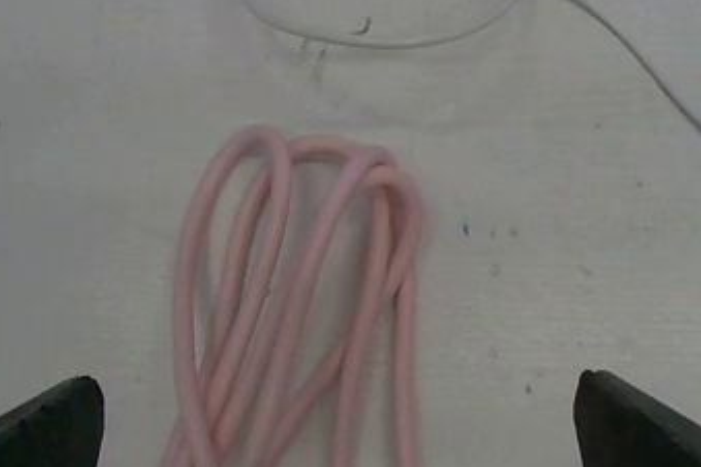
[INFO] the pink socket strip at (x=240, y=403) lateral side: Left
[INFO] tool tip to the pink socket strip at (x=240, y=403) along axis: 6.1 cm
